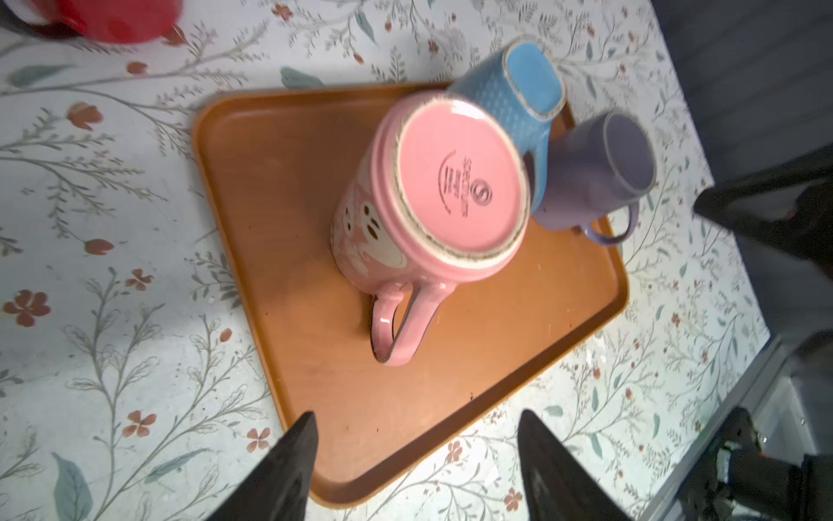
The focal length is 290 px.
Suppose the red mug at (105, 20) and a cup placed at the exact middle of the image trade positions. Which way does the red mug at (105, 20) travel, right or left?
right
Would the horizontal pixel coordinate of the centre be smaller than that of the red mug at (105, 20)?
no
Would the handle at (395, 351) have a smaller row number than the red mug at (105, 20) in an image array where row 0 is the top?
no
